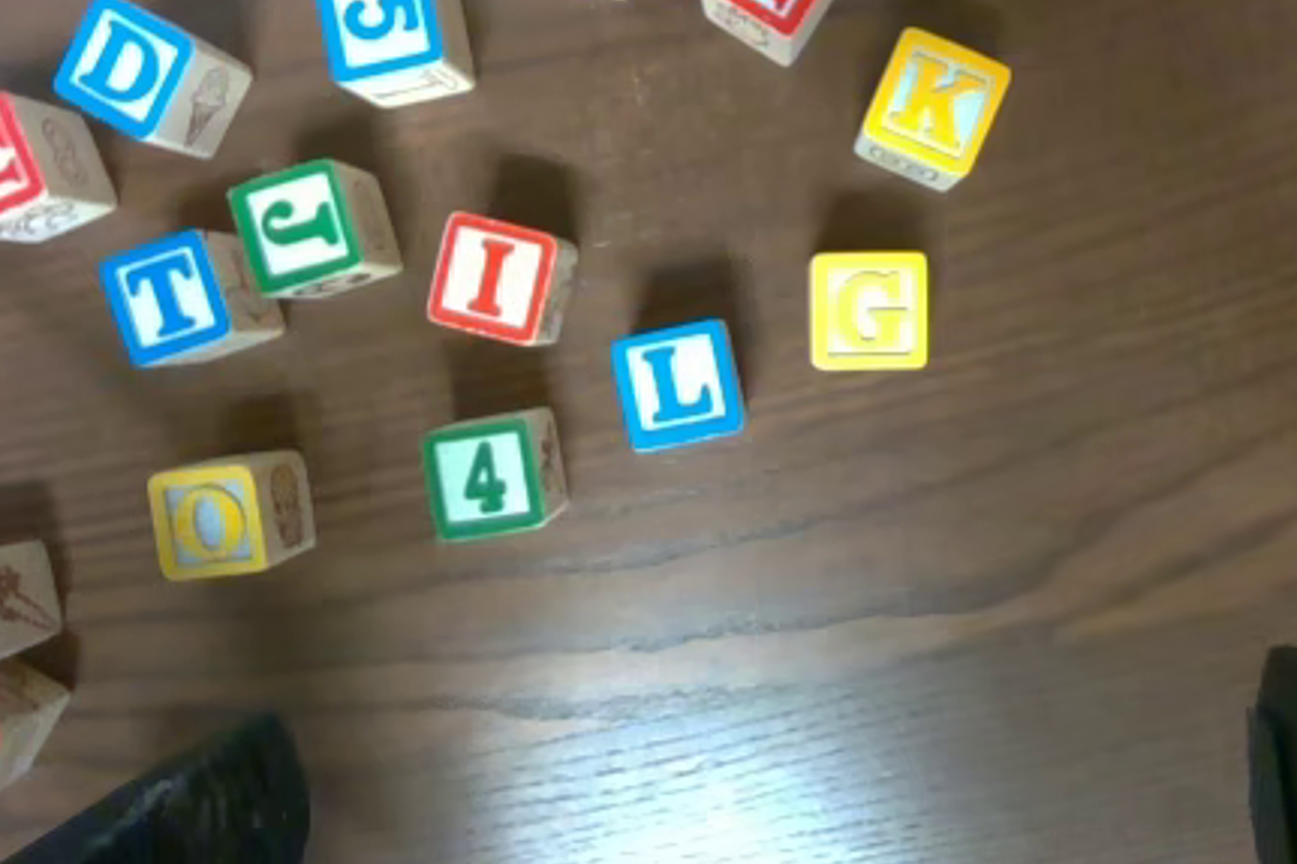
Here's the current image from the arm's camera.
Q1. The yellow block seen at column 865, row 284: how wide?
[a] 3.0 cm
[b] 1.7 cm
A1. [a]

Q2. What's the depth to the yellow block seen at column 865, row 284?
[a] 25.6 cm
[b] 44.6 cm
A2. [a]

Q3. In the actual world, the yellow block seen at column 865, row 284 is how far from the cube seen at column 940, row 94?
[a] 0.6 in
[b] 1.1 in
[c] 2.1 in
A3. [c]

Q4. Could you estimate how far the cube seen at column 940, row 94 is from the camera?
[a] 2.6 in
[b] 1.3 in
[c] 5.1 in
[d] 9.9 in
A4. [d]

